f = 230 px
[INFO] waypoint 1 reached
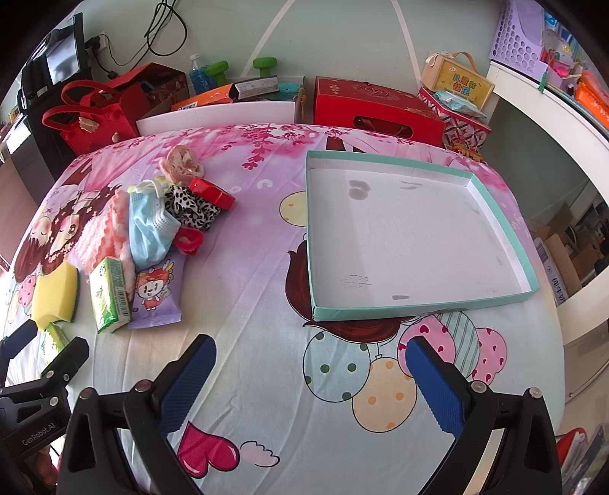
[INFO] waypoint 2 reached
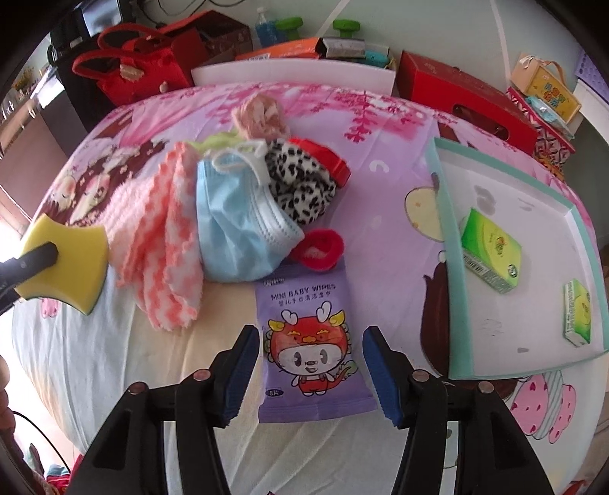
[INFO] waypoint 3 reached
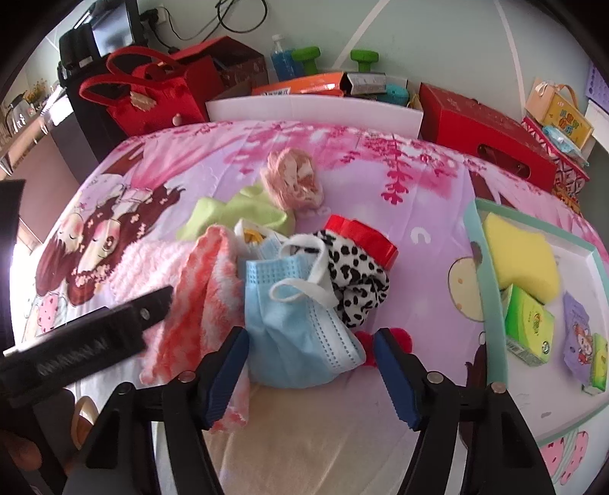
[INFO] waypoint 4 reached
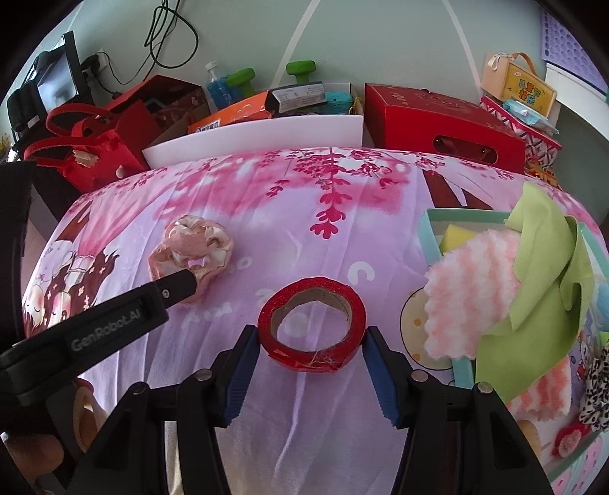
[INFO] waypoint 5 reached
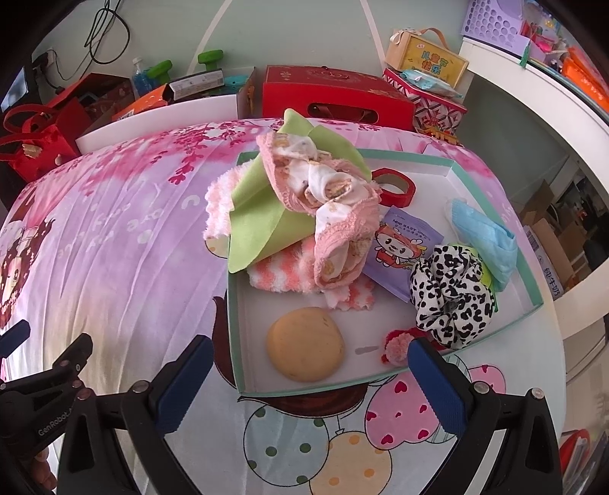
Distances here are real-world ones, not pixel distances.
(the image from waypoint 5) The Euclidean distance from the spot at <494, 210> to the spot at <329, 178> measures 25.3cm.
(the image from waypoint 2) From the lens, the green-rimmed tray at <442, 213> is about 17.8cm away.
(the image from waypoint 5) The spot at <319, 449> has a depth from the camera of 12.1cm.
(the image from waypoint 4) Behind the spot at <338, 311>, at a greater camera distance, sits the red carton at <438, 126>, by 14.8cm.
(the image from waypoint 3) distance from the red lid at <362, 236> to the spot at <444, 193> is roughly 16.8cm
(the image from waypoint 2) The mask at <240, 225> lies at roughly 12.1cm from the camera.
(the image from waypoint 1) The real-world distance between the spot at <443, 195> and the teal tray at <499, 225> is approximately 10.4cm.
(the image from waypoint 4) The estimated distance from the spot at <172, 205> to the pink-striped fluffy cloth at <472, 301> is 31.3cm.
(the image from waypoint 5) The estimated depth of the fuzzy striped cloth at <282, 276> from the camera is 15.7cm.
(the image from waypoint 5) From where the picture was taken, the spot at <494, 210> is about 21.9cm away.
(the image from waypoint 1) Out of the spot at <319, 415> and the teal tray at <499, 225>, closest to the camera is the spot at <319, 415>.
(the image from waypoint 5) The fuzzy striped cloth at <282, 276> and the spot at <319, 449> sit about 12.2cm from each other.
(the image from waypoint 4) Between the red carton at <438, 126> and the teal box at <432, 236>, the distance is 30.3cm.
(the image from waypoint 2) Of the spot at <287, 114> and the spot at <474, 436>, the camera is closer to the spot at <474, 436>.
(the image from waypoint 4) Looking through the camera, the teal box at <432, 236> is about 15.3cm away.
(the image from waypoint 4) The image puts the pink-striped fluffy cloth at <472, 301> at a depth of 10.7cm.
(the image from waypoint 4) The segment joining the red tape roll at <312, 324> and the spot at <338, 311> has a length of 2.0cm.
